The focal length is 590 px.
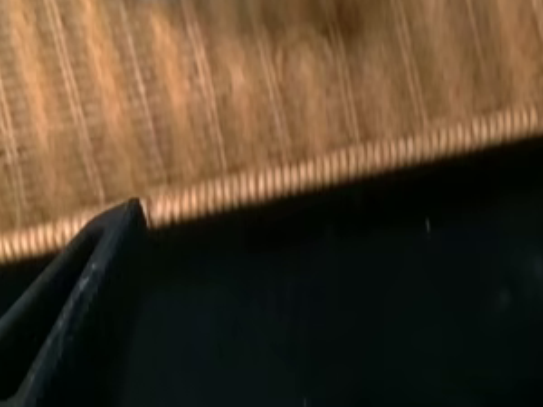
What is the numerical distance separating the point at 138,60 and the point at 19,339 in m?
0.188

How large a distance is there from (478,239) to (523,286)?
2.9cm

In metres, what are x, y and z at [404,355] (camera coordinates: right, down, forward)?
(0.059, 0.068, 0.253)

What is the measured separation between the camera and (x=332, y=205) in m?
0.257

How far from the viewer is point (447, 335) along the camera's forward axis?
0.253 metres

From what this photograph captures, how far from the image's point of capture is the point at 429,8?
0.250m

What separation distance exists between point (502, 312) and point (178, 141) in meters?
0.160

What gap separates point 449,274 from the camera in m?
0.253

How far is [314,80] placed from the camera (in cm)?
25.2

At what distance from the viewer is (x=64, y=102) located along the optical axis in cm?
25.6

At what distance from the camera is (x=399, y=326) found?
254mm

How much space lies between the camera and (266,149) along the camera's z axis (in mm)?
253

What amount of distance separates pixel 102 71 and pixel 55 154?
0.041 metres

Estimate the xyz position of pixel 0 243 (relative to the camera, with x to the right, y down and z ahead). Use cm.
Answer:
(-8.6, 1.3, 19.2)

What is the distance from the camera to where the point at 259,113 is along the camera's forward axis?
253 mm

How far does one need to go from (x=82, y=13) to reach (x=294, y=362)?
175mm

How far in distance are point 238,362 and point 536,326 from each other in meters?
0.134

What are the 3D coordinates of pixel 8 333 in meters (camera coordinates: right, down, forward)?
(-0.037, 0.019, 0.085)
